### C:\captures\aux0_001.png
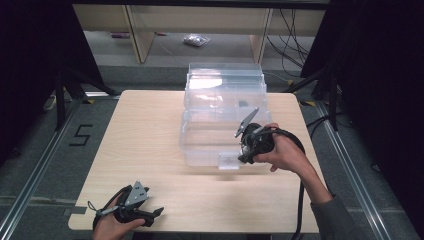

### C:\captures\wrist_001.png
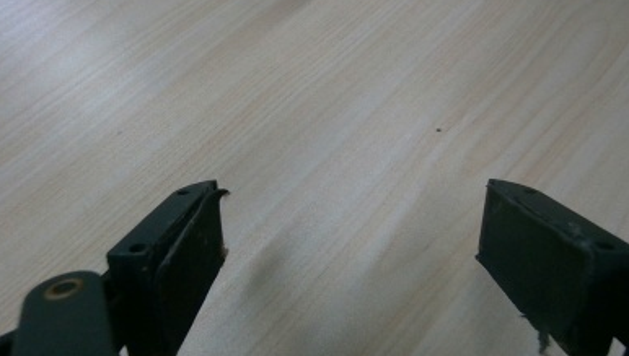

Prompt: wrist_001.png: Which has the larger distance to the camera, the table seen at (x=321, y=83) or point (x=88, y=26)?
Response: That's point (x=88, y=26).

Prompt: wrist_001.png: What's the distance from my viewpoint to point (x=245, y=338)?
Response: The depth is 11.6 centimeters.

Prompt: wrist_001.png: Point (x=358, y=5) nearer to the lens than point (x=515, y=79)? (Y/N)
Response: N

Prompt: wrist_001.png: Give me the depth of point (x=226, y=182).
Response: It's roughly 13.9 centimeters from the lens.

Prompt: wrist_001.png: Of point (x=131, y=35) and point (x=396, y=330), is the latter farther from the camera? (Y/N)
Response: N

